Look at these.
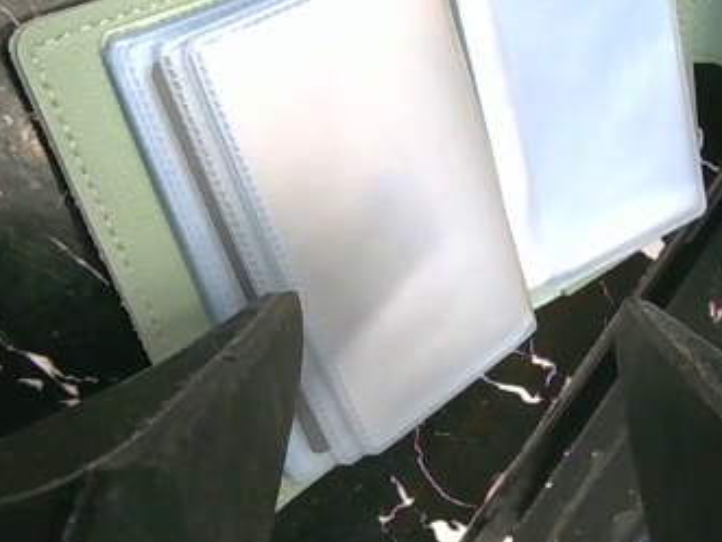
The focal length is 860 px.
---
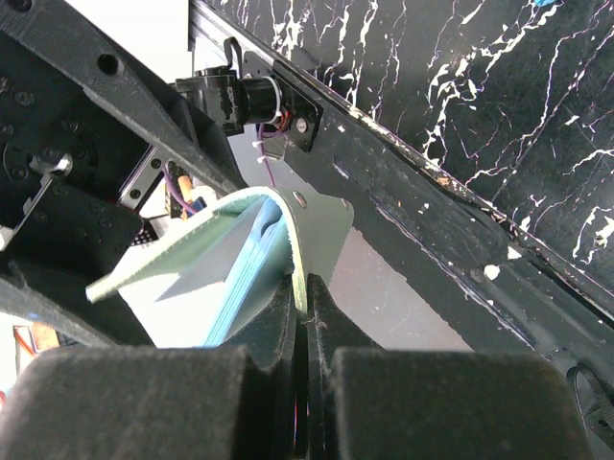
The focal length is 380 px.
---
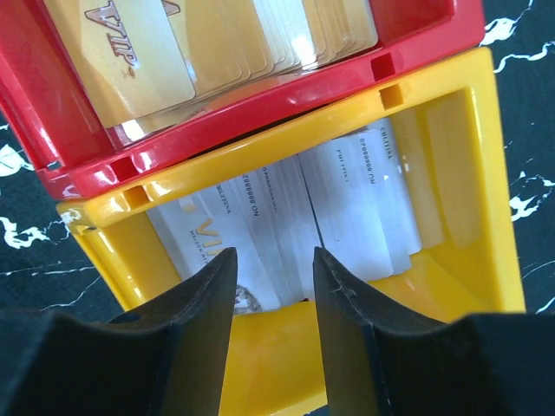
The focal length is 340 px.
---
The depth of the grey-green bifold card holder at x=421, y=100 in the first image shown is 17.4 cm.
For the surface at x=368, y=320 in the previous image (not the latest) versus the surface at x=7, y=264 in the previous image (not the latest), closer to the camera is the surface at x=7, y=264 in the previous image (not the latest).
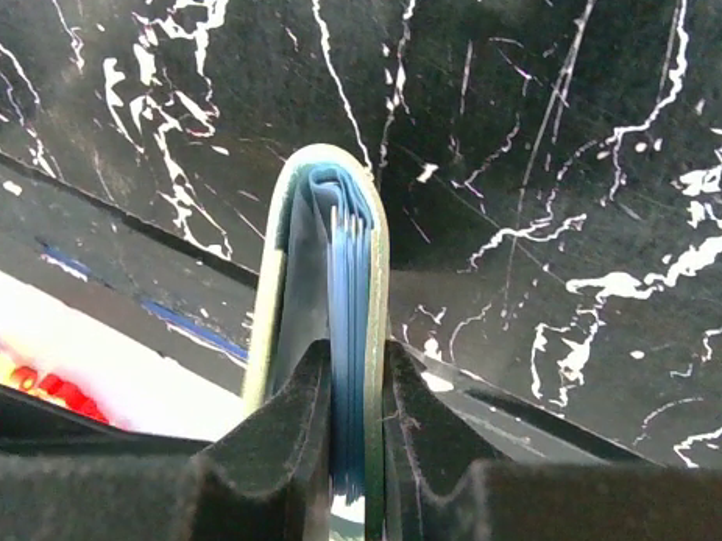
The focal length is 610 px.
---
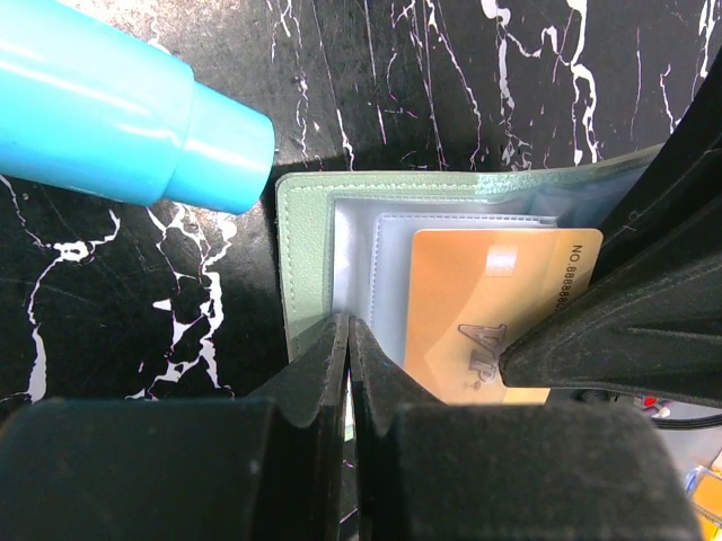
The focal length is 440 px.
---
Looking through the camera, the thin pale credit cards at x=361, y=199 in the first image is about 16.9 cm away.
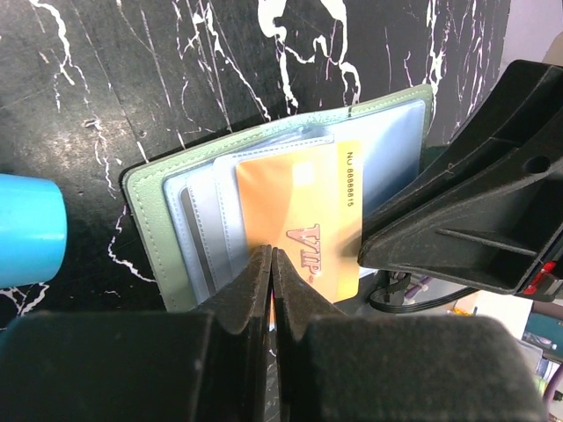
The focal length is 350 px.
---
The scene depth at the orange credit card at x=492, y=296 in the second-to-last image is 13.1 cm.
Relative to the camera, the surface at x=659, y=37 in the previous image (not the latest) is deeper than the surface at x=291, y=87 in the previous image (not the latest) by 10.1 cm.
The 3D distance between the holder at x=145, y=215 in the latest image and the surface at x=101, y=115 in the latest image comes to 3.4 cm.
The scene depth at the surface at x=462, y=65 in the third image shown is 10.7 cm.
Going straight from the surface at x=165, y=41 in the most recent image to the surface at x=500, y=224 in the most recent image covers 16.2 cm.
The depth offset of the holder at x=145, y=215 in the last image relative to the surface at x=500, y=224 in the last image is -4.5 cm.
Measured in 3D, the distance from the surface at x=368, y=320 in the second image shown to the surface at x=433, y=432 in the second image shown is 50.5 cm.
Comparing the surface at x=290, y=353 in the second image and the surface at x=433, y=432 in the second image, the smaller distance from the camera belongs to the surface at x=433, y=432 in the second image.
